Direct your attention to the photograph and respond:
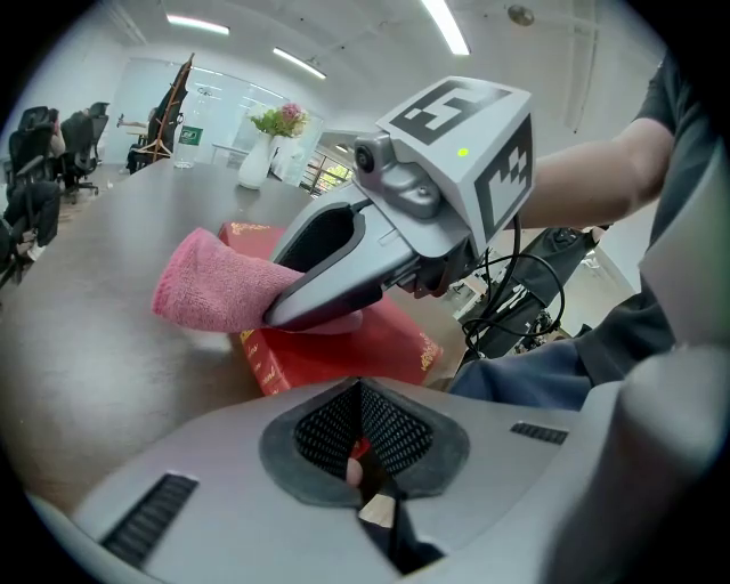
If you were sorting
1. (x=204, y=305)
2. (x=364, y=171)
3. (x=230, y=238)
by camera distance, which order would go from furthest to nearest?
(x=230, y=238) > (x=364, y=171) > (x=204, y=305)

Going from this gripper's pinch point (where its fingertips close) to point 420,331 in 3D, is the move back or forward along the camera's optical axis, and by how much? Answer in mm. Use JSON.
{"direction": "forward", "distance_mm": 90}

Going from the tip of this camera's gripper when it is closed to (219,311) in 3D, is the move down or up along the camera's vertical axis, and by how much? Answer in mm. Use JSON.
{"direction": "up", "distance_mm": 40}

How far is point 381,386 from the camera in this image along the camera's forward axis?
2.93 inches

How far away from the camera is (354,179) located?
0.13 meters

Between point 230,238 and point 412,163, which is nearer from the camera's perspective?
point 412,163

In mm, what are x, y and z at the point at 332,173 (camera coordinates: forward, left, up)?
(4524, 872, 3502)

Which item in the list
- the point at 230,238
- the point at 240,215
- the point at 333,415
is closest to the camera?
the point at 333,415

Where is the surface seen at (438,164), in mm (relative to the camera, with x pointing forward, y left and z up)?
(68, -37, 61)

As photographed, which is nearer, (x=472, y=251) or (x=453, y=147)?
(x=453, y=147)

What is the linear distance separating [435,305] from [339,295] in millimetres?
422

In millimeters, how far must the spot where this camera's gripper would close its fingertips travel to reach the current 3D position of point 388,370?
28

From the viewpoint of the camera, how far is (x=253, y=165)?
1.488 feet

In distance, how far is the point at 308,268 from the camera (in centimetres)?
14.3

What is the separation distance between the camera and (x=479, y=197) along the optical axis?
0.234 feet

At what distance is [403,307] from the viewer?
13.59 inches

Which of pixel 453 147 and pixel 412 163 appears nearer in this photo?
pixel 453 147

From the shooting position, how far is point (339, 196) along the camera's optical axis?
0.421ft

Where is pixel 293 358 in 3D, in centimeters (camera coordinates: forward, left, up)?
(10.3, 4.4, -4.4)

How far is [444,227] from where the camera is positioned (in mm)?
93

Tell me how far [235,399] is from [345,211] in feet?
0.54

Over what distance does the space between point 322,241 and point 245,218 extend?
12.11 inches

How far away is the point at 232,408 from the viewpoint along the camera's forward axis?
0.05 metres

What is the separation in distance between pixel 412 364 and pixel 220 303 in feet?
0.52

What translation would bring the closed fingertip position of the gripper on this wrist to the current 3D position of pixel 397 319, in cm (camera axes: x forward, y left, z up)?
(8.9, -3.4, 1.9)

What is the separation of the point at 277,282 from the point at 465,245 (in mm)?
127
